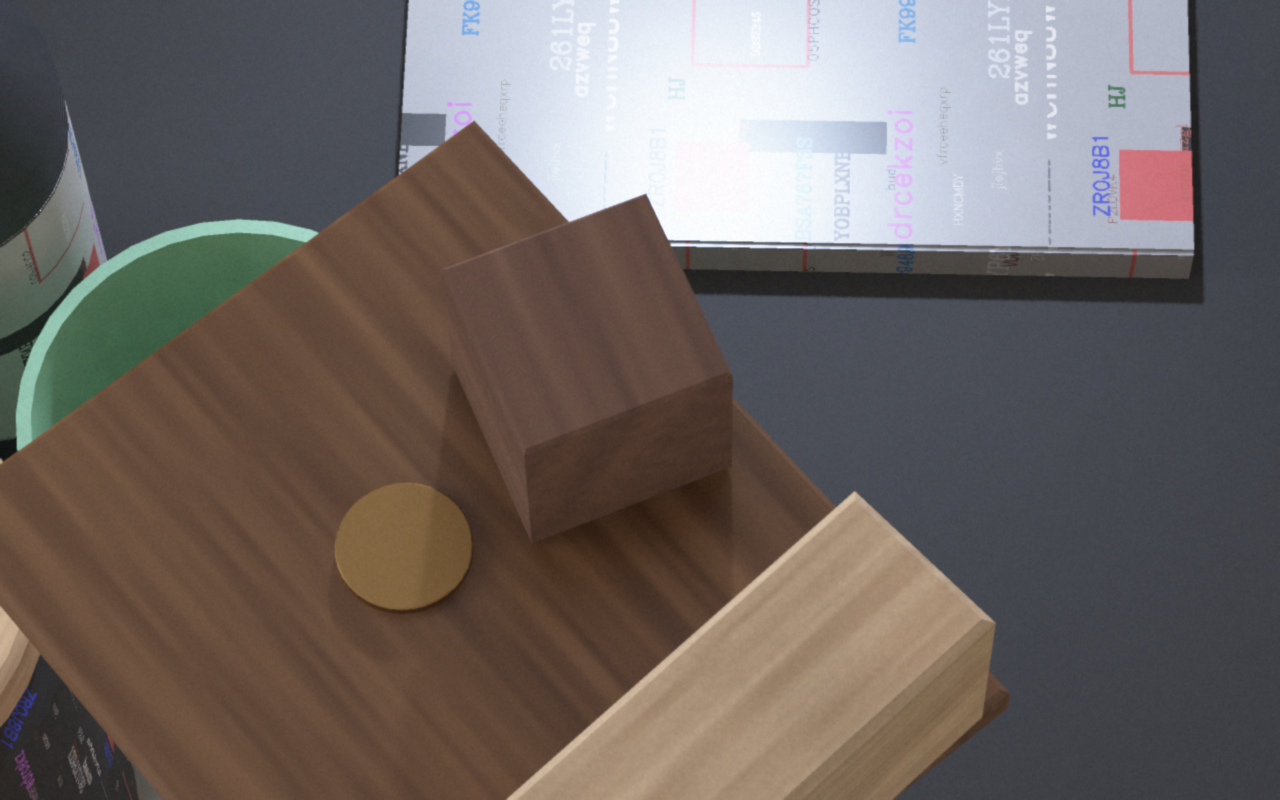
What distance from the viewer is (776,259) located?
1021 mm

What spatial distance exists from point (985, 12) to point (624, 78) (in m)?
0.08

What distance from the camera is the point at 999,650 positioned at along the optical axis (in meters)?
0.98

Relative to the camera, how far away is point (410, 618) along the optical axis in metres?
0.67

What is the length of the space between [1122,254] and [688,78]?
106mm

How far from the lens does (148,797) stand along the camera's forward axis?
97.3 cm

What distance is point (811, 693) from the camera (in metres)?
0.62

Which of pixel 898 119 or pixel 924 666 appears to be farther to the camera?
pixel 898 119

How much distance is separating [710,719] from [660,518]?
0.198 ft

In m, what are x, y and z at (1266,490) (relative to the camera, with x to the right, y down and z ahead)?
(0.137, 0.020, 1.001)

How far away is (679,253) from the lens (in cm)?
101.9

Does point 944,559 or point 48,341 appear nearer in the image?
point 48,341

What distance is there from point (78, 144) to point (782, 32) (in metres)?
0.16

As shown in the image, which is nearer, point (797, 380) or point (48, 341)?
point (48, 341)

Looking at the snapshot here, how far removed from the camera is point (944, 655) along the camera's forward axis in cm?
62.2

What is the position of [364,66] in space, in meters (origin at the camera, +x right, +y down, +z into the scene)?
(-0.063, -0.077, 1.050)

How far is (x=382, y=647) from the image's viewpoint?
0.66m
